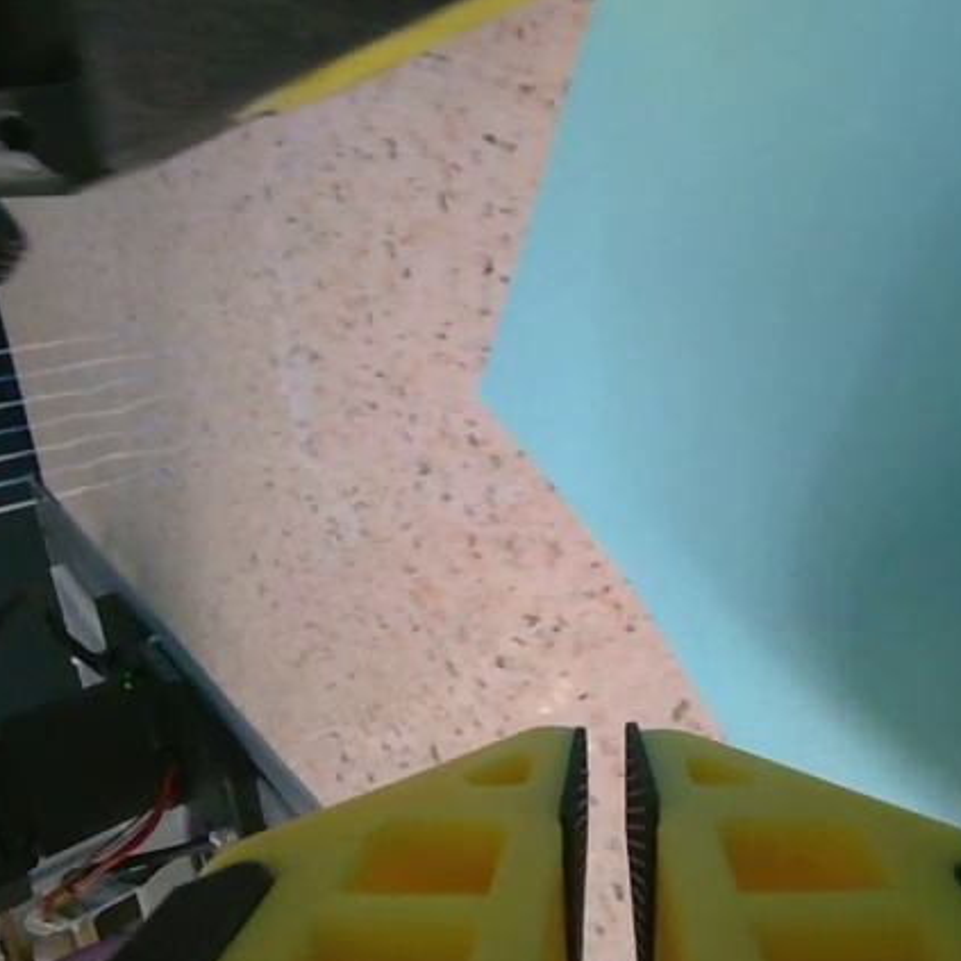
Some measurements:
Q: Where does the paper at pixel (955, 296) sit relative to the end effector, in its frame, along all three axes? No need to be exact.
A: 3 cm to the right, 5 cm up, 1 cm forward
